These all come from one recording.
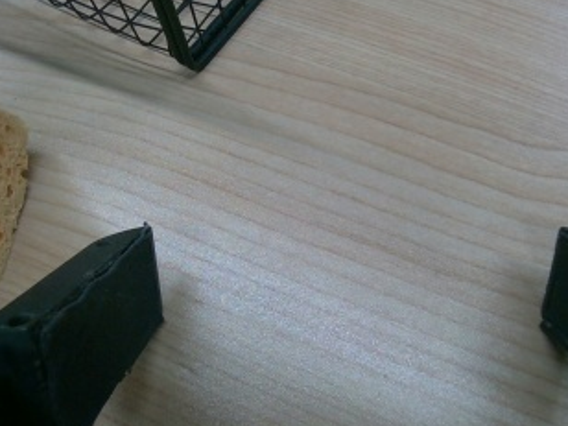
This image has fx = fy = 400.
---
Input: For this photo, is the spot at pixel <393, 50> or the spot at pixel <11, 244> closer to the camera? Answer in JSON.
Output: {"result": "spot at pixel <11, 244>"}
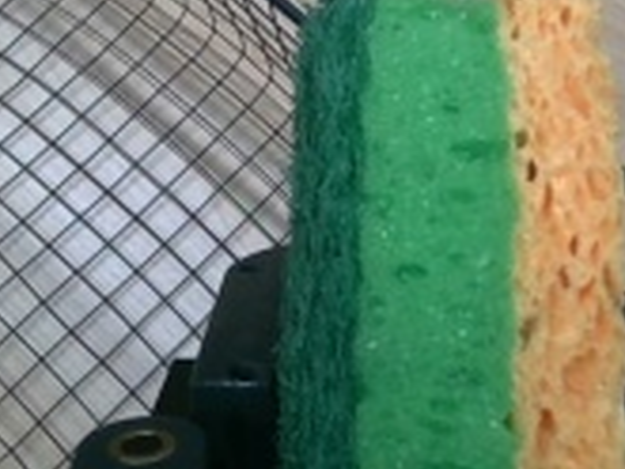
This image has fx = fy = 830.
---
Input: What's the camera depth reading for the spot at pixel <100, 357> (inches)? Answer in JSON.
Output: {"result_in": 9.8}
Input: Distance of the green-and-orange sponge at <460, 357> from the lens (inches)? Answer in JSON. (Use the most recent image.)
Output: {"result_in": 2.4}
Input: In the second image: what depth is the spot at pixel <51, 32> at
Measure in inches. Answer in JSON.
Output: {"result_in": 11.3}
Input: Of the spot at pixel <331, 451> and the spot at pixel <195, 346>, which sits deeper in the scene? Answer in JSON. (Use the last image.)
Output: {"result": "spot at pixel <195, 346>"}
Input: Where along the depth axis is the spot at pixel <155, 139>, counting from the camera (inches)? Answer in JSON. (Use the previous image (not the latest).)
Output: {"result_in": 4.9}
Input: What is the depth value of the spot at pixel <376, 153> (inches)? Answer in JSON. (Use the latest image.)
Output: {"result_in": 2.6}
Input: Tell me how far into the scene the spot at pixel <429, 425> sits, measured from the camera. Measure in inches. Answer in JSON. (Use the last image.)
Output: {"result_in": 2.4}
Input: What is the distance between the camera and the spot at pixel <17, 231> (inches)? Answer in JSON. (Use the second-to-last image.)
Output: {"result_in": 4.4}
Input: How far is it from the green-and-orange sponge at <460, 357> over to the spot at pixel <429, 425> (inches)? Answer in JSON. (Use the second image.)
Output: {"result_in": 0.2}
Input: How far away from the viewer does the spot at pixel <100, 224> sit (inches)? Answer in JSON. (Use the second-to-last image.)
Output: {"result_in": 4.4}
